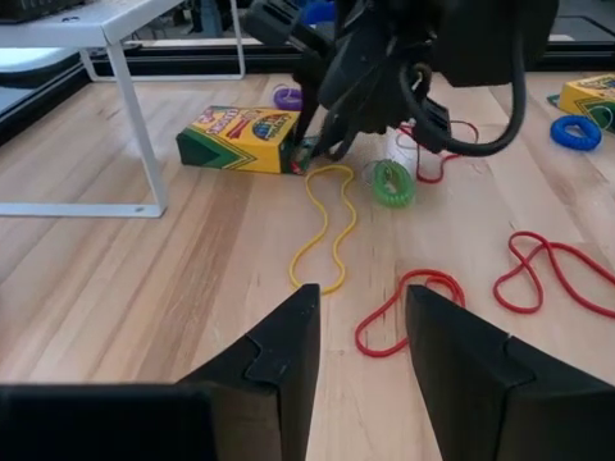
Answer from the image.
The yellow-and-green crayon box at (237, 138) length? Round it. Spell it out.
Ten centimetres.
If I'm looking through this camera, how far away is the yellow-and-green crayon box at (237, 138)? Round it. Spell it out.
Thirty-six centimetres.
